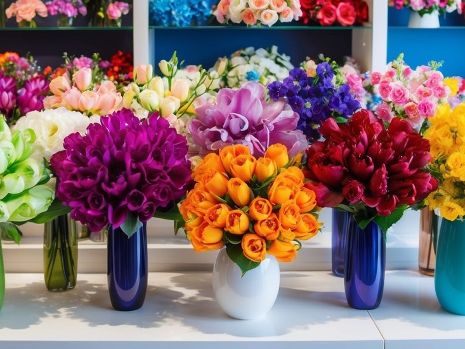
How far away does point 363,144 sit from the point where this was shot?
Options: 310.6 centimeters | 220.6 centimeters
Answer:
220.6 centimeters
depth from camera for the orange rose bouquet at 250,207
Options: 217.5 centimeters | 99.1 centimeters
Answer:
217.5 centimeters
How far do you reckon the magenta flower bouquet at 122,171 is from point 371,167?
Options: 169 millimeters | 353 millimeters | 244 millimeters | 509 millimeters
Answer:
509 millimeters
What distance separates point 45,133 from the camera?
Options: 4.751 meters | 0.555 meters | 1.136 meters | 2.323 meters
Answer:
2.323 meters
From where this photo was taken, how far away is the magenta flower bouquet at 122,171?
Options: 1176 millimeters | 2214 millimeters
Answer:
2214 millimeters
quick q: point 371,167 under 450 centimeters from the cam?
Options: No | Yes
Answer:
Yes
